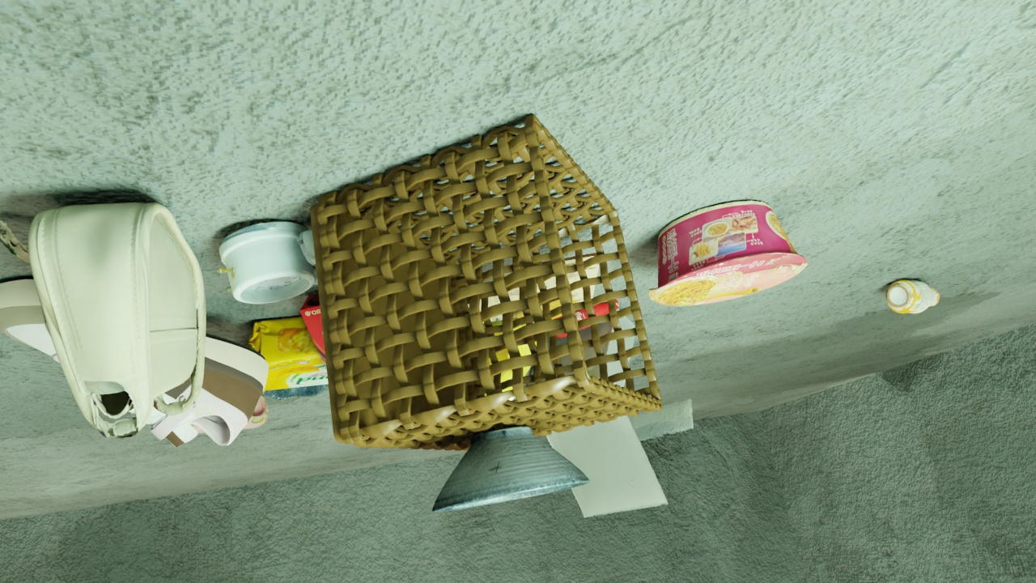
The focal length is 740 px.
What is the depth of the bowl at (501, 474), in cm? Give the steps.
Endpoints: (433, 506), (588, 479)
True span ≈ 13.7 cm
Span in pixels = sqrt((588 - 433)^2 + (506 - 479)^2) = 157 px
Depth = focal length * true span / span in pixels = 740 * 13.7 / 157 = 64.6 cm
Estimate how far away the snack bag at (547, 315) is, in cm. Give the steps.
Endpoints: (514, 314), (578, 304)
True span ≈ 8.8 cm
Span in pixels = sqrt((578 - 514)^2 + (314 - 304)^2) = 65 px
Depth = focal length * true span / span in pixels = 740 * 8.8 / 65 = 100.2 cm
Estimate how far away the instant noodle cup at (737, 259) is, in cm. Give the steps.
Endpoints: (648, 295), (803, 257)
True span ≈ 19.1 cm
Span in pixels = sqrt((803 - 648)^2 + (295 - 257)^2) = 160 px
Depth = focal length * true span / span in pixels = 740 * 19.1 / 160 = 88.3 cm
